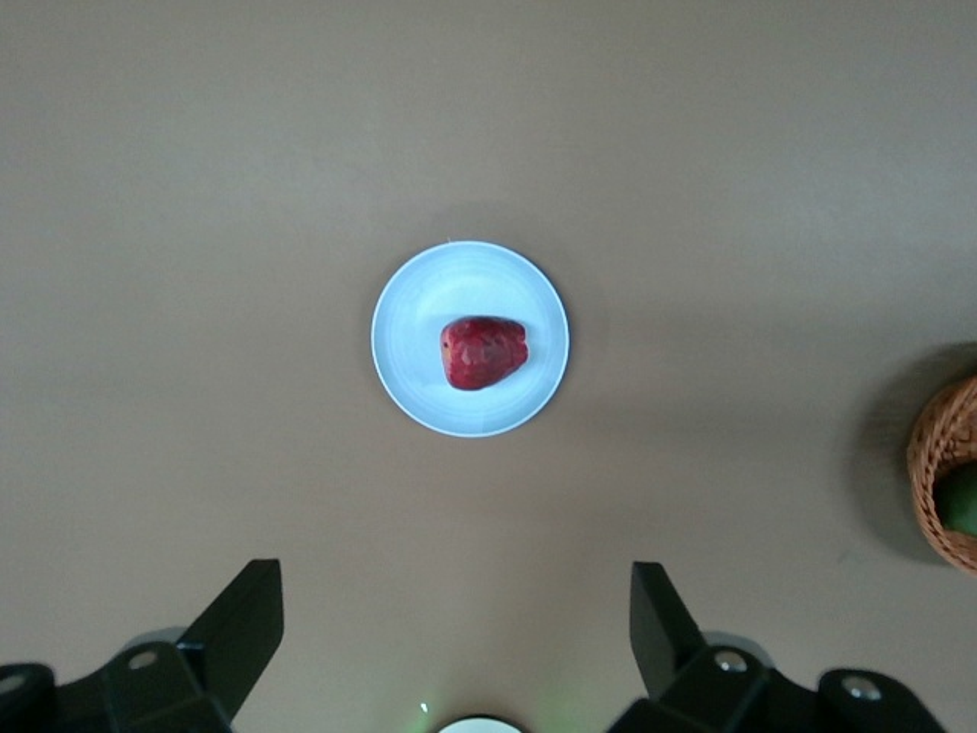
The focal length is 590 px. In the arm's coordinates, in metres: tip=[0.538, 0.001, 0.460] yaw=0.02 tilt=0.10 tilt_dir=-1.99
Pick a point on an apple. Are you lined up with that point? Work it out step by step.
Apple: pixel (483, 347)
Going straight down, the gripper lands at: (500, 364)
Error right in the picture ~ -0.016 m
Error up in the picture ~ 0.016 m
Picture right, in the arm's axes = (cos(yaw), sin(yaw)) = (cos(0.02), sin(0.02)) = (1.000, 0.020)
Picture up, in the arm's axes = (-sin(yaw), cos(yaw)) = (-0.020, 1.000)
Move = error right * picture right + error up * picture up = -0.016 * (1.000, 0.020) + 0.016 * (-0.020, 1.000) = (-0.016, 0.016) m
New position = tip + move = (0.538, 0.001) + (-0.016, 0.016) = (0.522, 0.017) m
Length of the move = sqrt((-0.016)**2 + 0.016**2) = 0.023 m
Lined up (within 0.02 m)? 0.023 >= 0.02, so no
